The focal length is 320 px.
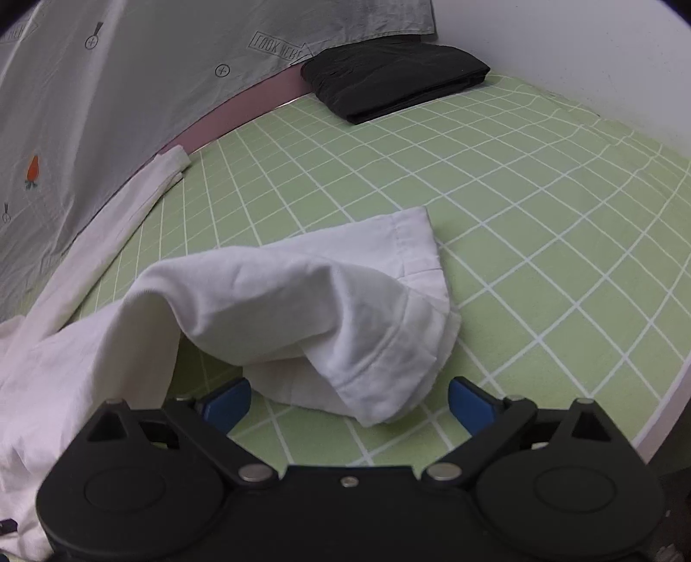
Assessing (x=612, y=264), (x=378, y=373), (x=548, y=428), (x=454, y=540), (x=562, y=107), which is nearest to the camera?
(x=454, y=540)

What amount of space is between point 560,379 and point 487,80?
1.656ft

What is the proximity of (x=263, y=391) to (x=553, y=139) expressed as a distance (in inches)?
14.65

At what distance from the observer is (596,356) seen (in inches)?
5.63

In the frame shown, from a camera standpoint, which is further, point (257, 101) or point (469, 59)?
point (257, 101)

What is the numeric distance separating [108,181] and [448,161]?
62.5cm

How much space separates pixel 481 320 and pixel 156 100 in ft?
2.13

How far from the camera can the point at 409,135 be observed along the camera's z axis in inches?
13.11

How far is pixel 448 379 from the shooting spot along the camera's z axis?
164mm

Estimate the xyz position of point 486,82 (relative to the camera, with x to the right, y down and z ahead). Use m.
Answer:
(0.226, -0.361, 0.407)

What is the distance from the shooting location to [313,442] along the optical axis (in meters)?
0.16

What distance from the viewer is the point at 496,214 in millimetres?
227

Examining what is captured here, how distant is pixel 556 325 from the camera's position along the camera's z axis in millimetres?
162

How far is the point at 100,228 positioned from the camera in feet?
1.31

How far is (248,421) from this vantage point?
179mm

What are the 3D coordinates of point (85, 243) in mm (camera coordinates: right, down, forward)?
(-429, -93, 384)

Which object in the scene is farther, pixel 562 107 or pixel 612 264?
pixel 562 107

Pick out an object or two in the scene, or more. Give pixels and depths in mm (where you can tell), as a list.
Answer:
- folded black garment (393, 78): 391 mm
- grey carrot-print sheet (108, 87)
- mat (540, 242): 200 mm
